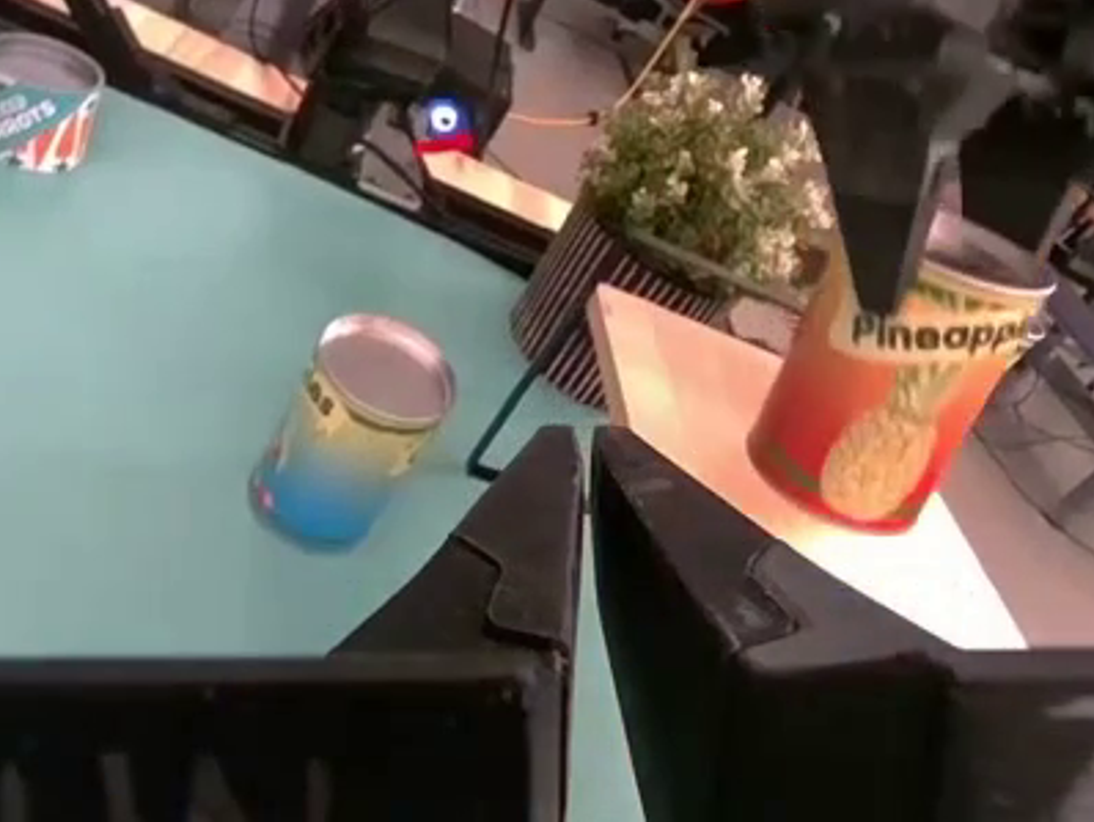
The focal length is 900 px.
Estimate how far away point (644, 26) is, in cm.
420.4
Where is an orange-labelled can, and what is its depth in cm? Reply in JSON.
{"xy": [886, 380], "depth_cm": 31.7}
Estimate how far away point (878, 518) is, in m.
0.357
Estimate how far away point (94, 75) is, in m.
0.552
